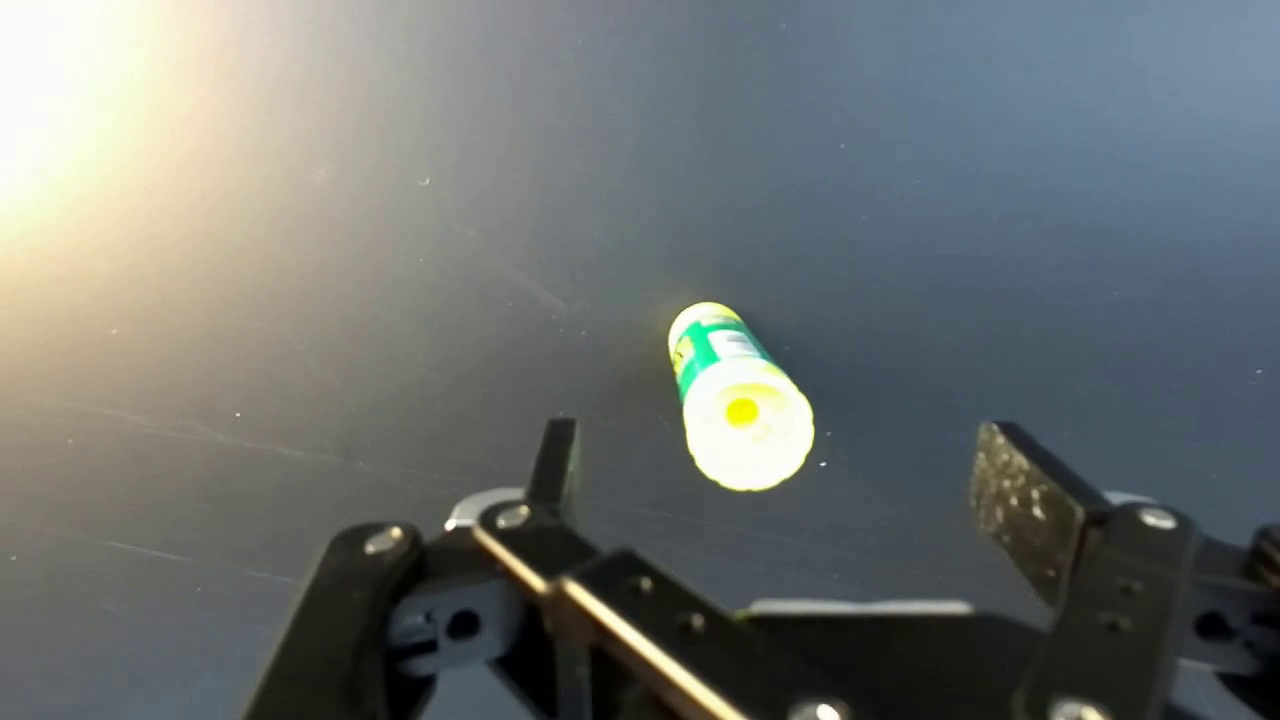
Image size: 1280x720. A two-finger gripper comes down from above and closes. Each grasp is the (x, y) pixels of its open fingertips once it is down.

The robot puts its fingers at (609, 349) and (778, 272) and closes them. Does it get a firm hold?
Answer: No

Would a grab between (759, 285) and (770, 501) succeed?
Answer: Yes

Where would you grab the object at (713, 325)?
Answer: [[652, 434], [817, 355]]

